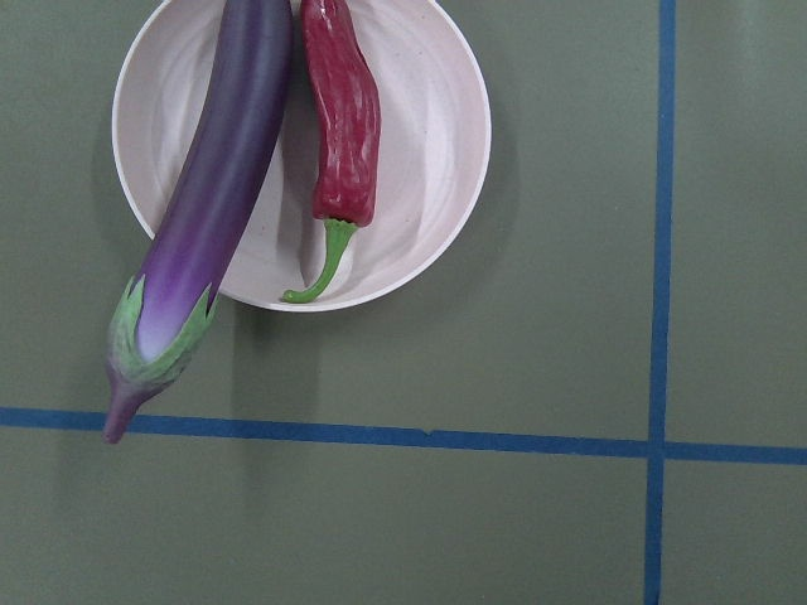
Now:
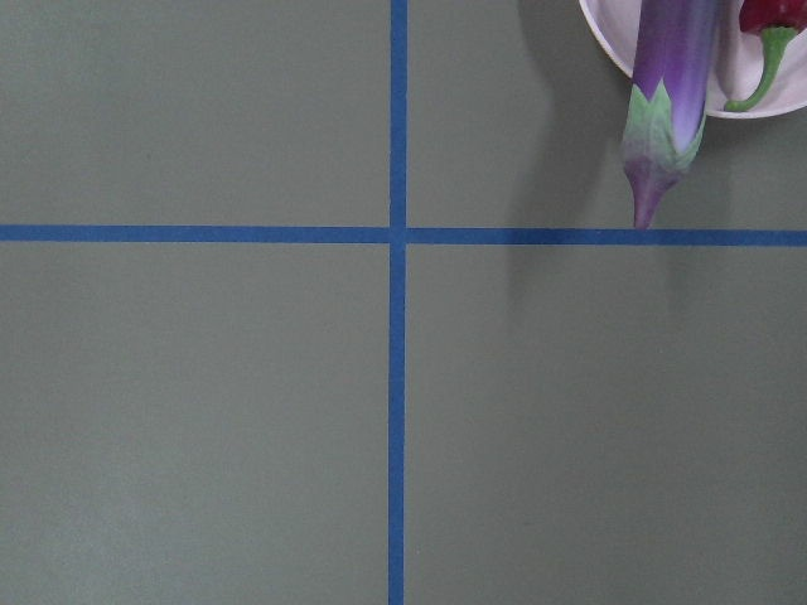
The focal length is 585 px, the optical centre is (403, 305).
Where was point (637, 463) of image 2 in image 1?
out of view
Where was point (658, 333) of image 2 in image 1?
[231, 539]
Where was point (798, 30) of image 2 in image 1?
[358, 226]
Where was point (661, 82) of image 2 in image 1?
[141, 282]
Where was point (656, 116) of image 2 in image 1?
[123, 319]
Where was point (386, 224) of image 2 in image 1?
out of view
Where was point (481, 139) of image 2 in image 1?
[37, 310]
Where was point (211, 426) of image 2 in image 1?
out of view
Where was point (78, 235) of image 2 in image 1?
out of view
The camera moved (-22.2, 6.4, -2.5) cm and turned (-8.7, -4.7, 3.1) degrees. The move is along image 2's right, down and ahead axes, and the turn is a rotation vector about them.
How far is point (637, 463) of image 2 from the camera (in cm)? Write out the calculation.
Match in image 1: out of view, so can't triangulate
Depth by eye ≈ 37.6 cm
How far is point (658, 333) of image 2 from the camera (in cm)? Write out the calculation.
Match in image 1: (231, 539)
Lens distortion: small
Without the rotation = (231, 539) rotated by (8.7, 4.7, -3.1) degrees = (299, 445)
Shift in x = 299 − 658 = -359 px
Pixels from centre = 299 − 403 = -104 px
Depth = (focal length × move right − pixels from centre × move ahead) / shift = (585 × (-22.2) − (-104) × (-2.5)) / (-359) = (-12987 − 260) / (-359) = -13247 / (-359) = 36.9 cm
